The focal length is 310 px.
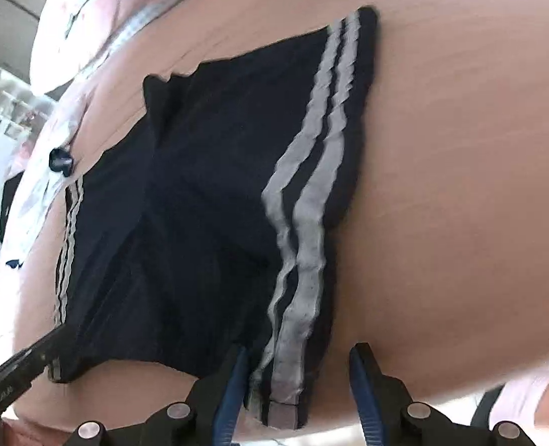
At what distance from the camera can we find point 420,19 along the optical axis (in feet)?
0.605

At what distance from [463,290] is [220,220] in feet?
0.428

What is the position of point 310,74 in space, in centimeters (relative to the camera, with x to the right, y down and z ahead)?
(2.2, -10.2, 19.5)

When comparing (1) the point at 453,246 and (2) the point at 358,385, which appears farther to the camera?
(1) the point at 453,246

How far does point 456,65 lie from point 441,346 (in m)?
0.166

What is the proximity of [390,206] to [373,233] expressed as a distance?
16 mm

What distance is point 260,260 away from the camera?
154mm

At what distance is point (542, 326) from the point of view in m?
0.085

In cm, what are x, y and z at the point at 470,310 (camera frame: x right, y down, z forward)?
(8.0, 3.3, 10.5)

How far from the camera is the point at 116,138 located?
0.379 meters

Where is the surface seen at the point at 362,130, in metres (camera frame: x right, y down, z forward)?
(0.049, -0.054, 0.168)

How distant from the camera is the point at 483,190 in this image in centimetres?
12.0

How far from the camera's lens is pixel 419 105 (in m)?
0.156

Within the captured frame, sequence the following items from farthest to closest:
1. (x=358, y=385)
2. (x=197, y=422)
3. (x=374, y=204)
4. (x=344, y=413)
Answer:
1. (x=374, y=204)
2. (x=344, y=413)
3. (x=358, y=385)
4. (x=197, y=422)

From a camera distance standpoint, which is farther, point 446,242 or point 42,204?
point 42,204

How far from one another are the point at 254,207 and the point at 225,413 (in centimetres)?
10.7

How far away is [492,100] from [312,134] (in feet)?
0.350

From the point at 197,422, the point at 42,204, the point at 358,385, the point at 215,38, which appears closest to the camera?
the point at 197,422

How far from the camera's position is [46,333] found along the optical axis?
12.76 inches

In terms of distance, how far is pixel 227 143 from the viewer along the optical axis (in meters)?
0.201

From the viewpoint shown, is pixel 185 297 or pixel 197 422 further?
pixel 185 297

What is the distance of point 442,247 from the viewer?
4.80 inches

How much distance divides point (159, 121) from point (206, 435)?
257mm
